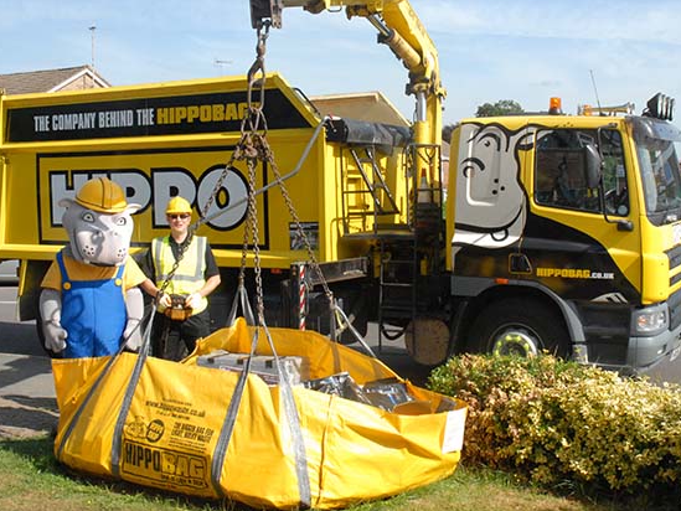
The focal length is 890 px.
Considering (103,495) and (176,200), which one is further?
(176,200)

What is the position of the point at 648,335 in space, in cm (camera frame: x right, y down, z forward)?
(247, 64, 705)

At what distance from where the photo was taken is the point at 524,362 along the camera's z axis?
567 centimetres

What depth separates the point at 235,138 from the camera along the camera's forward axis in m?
8.64

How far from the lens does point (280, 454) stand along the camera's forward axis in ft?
14.6

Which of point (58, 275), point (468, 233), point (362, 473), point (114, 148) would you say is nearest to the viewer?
point (362, 473)

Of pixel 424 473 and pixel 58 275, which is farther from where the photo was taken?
pixel 58 275

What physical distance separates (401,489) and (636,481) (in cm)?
126

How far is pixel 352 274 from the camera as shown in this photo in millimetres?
8060

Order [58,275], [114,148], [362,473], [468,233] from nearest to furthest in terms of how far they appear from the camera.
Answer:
[362,473] → [58,275] → [468,233] → [114,148]

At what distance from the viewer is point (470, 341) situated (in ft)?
25.5

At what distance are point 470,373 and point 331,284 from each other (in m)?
2.69

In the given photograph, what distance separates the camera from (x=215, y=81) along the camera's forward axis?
28.5 feet

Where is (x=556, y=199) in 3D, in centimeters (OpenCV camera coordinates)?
(178, -47, 724)

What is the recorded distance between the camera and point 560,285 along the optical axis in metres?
7.26

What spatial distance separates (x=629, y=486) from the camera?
4.71 meters

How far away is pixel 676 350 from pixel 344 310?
9.92 ft

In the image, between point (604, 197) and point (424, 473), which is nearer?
point (424, 473)

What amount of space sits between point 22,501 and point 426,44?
6.37 meters

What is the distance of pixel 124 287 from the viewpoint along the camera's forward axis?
6.32 m

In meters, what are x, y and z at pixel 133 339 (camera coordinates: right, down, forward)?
(-1.45, 0.59, 6.36)

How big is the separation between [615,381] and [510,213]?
2.43m

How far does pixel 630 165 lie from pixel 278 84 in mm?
3344
